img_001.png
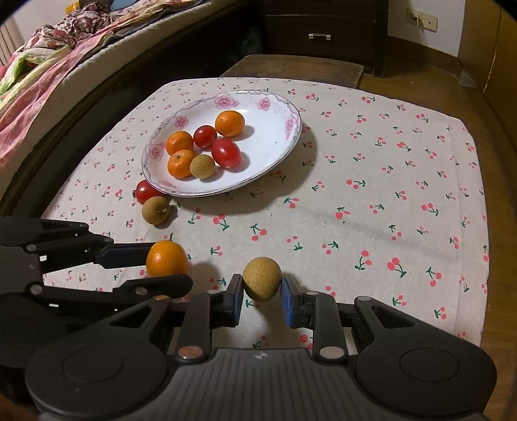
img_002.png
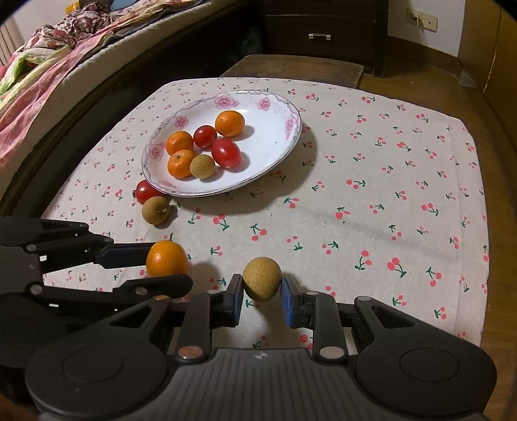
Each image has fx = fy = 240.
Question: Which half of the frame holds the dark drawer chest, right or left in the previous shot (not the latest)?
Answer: Right

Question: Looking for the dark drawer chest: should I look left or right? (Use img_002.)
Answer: Right

